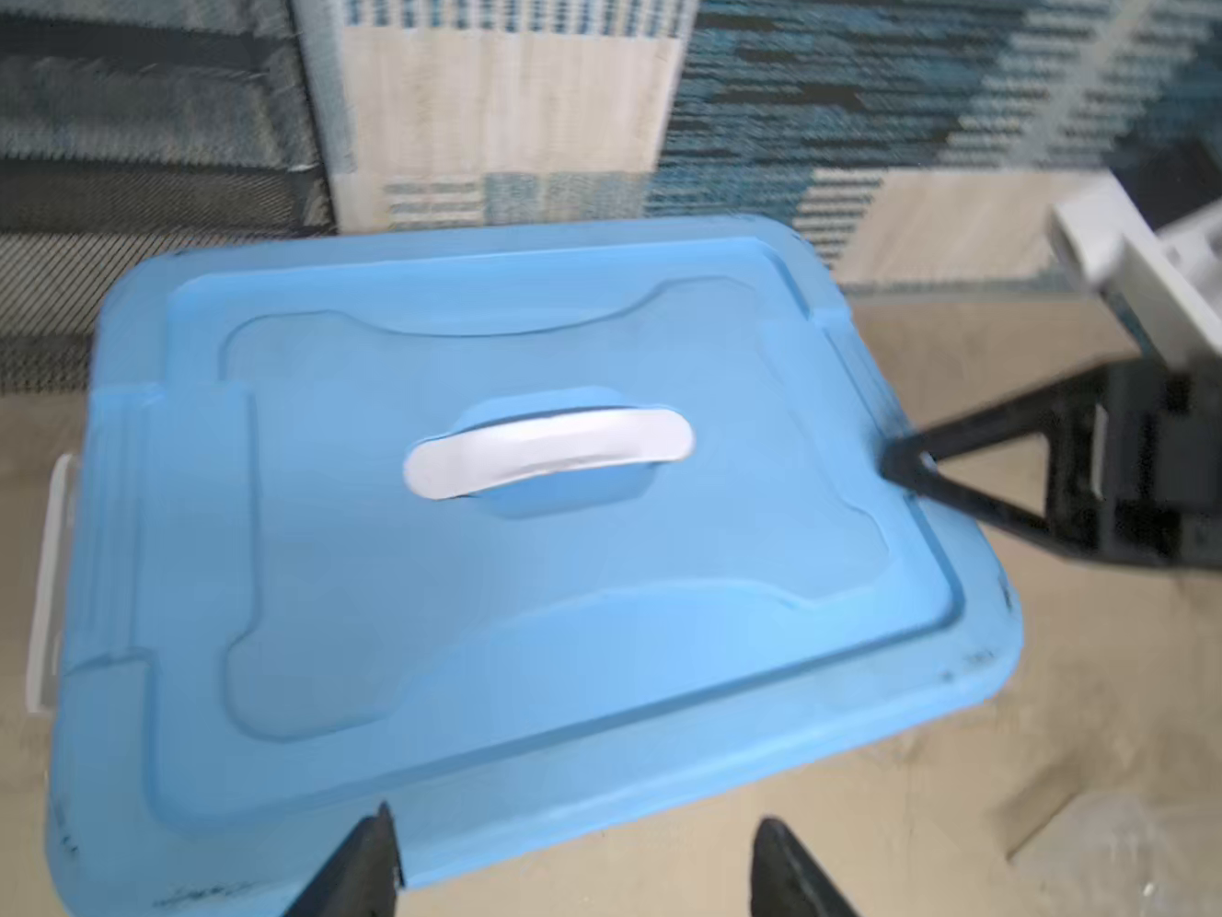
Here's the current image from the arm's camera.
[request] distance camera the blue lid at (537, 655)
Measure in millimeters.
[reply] 203 mm.
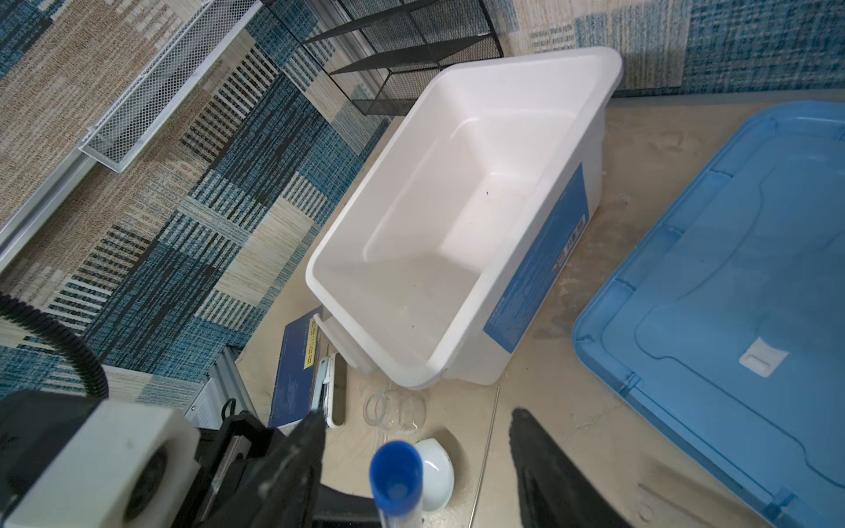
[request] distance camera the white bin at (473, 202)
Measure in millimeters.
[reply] 493 mm.
